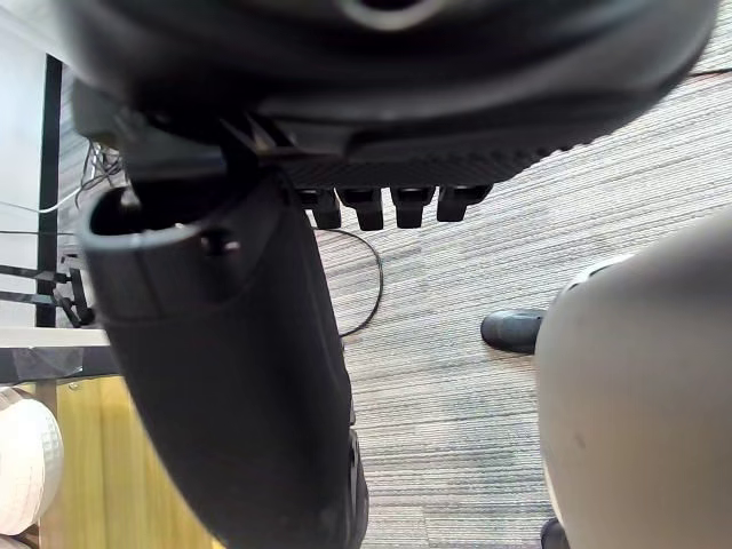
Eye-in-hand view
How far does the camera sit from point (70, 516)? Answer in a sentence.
The image puts point (70, 516) at a depth of 22.3 centimetres.
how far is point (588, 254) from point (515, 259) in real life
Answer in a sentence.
From point (515, 259) to point (588, 254) it is 10.4 centimetres.
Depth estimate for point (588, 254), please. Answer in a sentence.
Point (588, 254) lies at roughly 52.9 centimetres from the camera.
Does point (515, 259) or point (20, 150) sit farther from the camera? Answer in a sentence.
Comparing how far point (515, 259) and point (20, 150) are from the camera, the farther is point (20, 150).
